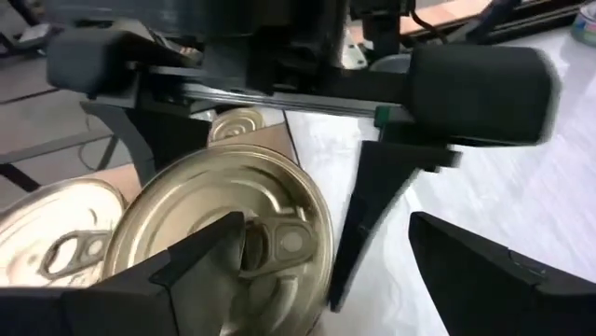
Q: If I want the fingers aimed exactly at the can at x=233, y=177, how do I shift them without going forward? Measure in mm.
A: Left: 38 mm, then up: 10 mm.
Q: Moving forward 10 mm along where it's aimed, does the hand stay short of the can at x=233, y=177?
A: Yes.
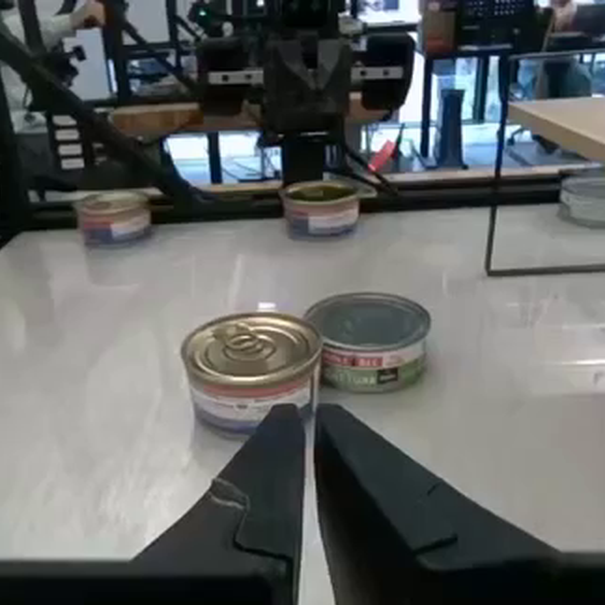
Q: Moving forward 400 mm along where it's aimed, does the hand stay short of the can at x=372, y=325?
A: No.
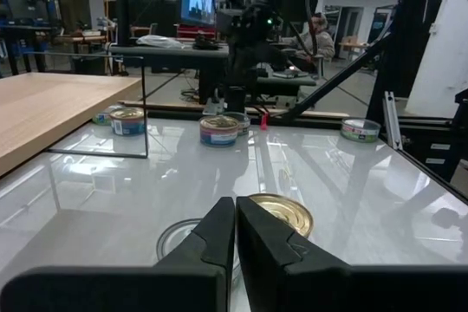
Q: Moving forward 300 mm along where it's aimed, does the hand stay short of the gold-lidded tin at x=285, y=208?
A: No.
